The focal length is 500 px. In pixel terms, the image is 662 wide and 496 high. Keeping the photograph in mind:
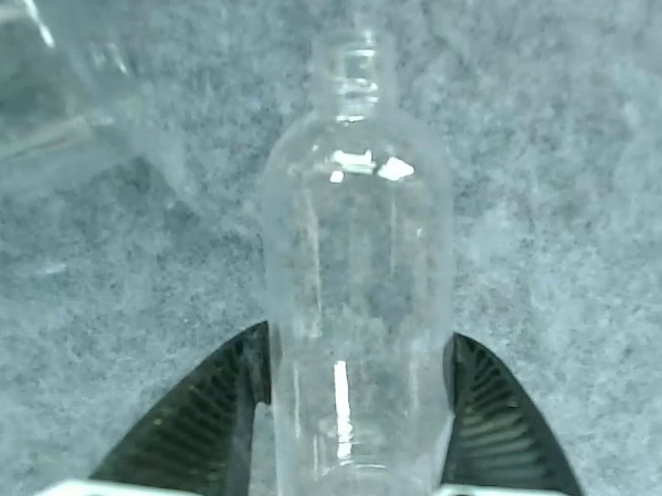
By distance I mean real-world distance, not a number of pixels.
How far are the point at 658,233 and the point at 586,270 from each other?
0.069ft

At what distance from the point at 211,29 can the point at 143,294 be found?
6.9 centimetres

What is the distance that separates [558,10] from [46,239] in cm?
14.0

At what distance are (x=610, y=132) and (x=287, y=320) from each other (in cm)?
9.5

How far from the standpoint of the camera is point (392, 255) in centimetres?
12.0

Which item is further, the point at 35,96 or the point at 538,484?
the point at 35,96

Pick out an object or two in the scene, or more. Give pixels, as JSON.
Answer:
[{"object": "clear uncapped bottle", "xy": [355, 240]}]

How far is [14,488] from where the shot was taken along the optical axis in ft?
0.458

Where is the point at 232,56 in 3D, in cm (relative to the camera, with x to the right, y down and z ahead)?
(-2.4, -4.6, 12.2)

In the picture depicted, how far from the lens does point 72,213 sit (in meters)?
0.128

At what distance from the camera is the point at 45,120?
0.405 ft

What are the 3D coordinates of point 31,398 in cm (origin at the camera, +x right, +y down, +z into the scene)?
(-8.0, 4.0, 13.5)

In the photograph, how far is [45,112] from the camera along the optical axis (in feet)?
0.404

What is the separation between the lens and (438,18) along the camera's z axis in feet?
0.397

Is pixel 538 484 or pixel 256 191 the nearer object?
pixel 538 484

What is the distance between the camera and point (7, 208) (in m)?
0.127

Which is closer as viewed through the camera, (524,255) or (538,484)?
(538,484)

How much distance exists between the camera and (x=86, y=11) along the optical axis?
0.390 feet
